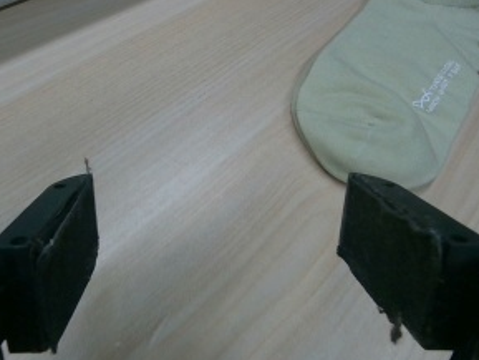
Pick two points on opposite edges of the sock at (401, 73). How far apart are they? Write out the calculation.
Real size ≈ 8.3 cm
Edge pixels: (341, 29), (463, 118)
Apparent size = √((463 - 341)² + (118 - 29)²) = 151 px
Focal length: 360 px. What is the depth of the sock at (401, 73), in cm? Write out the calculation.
Distance = focal length × real size / apparent size = 360 × 8.3 / 151 = 19.8 cm
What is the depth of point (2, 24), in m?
0.173
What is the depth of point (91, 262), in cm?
9.7
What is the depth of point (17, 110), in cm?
15.1
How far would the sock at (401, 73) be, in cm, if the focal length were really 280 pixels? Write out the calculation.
Distance = focal length × real size / apparent size = 280 × 8.3 / 151 = 15.4 cm
